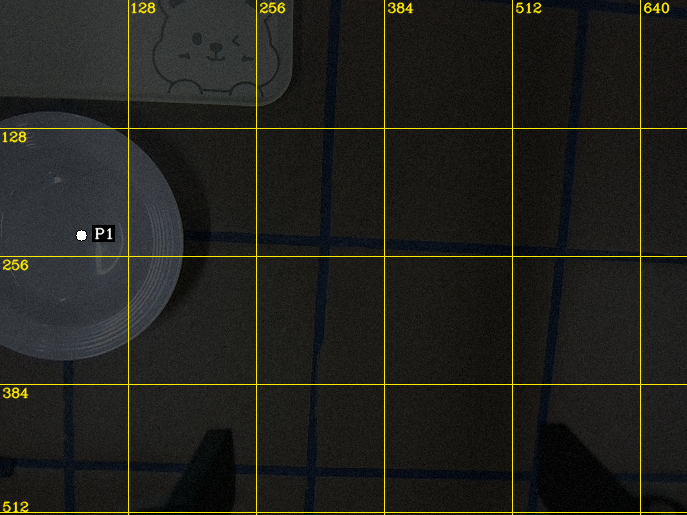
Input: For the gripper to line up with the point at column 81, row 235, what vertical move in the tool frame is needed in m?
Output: 0.050 metres up in the wrist view.
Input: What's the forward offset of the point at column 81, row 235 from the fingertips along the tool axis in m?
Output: Around 0.318 metres to go.
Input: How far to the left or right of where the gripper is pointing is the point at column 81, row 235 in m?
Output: Around 0.265 metres to the left.
